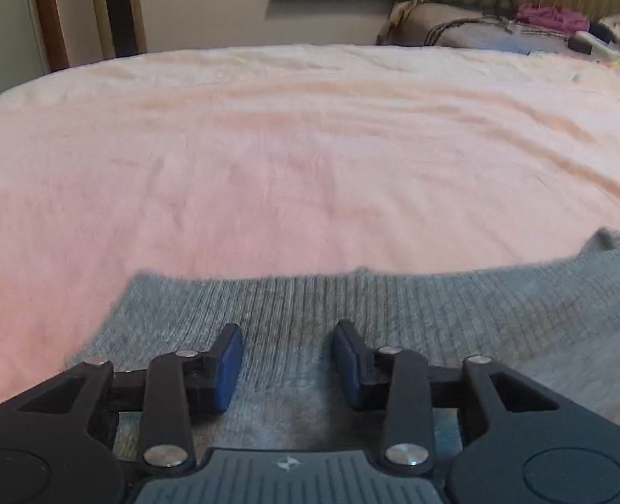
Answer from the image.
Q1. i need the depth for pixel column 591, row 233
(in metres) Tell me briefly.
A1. From the lens, pixel column 591, row 233 is about 0.225 m away.

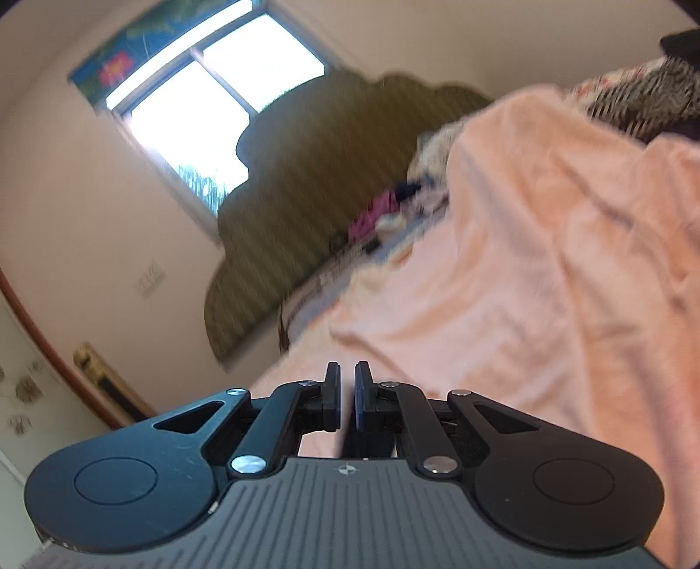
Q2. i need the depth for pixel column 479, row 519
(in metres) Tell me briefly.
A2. From the lens, pixel column 479, row 519 is about 0.041 m away.

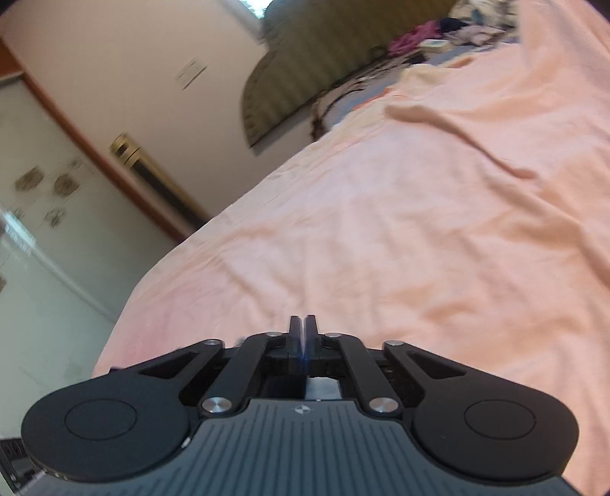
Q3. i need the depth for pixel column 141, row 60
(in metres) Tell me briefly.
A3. From the lens, pixel column 141, row 60 is about 1.041 m away.

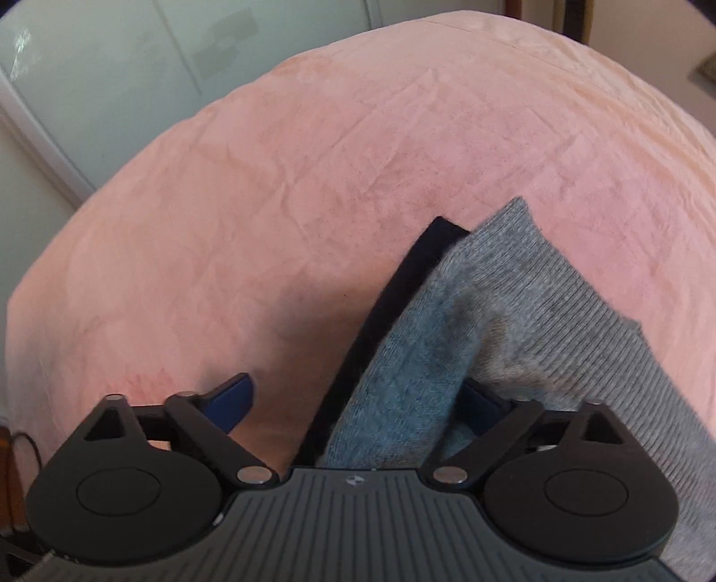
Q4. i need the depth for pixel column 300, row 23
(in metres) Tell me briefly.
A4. From the lens, pixel column 300, row 23 is about 0.518 m away.

